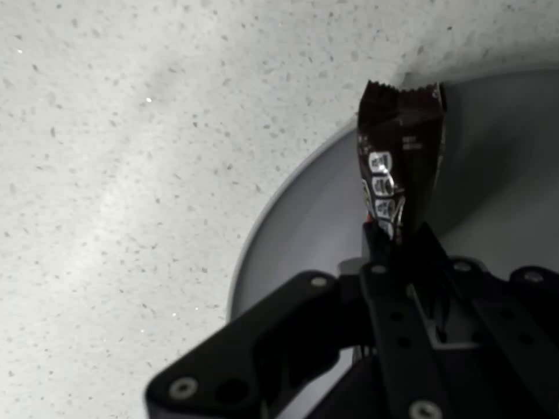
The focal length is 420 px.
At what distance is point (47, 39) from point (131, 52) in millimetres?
35

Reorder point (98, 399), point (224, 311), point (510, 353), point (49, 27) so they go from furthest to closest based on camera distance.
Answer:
point (98, 399), point (224, 311), point (49, 27), point (510, 353)

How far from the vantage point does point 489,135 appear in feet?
0.553

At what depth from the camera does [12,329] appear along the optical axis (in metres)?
0.253

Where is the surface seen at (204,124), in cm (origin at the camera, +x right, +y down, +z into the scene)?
(-3.2, -3.7, 18.9)

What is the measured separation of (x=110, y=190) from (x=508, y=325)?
7.06 inches

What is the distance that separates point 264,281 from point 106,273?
0.084 m

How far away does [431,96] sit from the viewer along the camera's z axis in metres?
0.139

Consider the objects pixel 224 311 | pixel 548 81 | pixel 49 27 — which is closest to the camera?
pixel 548 81

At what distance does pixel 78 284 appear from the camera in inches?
9.20

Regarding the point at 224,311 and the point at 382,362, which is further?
the point at 224,311

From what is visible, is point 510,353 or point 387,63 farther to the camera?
point 387,63

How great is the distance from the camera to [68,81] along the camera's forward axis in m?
0.191

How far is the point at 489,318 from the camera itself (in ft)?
0.301

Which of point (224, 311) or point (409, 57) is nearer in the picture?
point (409, 57)

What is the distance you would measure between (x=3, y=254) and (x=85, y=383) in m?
0.088

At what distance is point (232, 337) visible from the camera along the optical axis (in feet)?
0.326

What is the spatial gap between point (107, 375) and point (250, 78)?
19.0 centimetres

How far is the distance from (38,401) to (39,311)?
69mm

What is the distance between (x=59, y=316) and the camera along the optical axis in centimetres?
24.4

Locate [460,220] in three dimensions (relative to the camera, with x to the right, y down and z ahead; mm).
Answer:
(82, 5, 185)

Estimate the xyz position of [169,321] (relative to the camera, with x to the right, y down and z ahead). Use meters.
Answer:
(-0.059, 0.060, 0.236)

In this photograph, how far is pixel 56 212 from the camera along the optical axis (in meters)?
0.218
